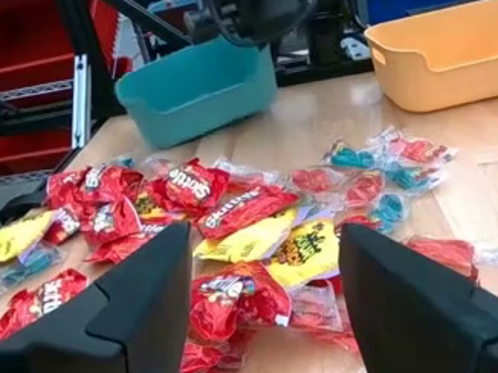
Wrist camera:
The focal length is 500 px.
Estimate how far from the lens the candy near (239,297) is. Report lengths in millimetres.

roughly 291 mm

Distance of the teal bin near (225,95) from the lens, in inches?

roughly 24.1 in

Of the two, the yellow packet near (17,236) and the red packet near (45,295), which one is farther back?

the yellow packet

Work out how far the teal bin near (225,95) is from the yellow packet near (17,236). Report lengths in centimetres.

roughly 28.9 cm

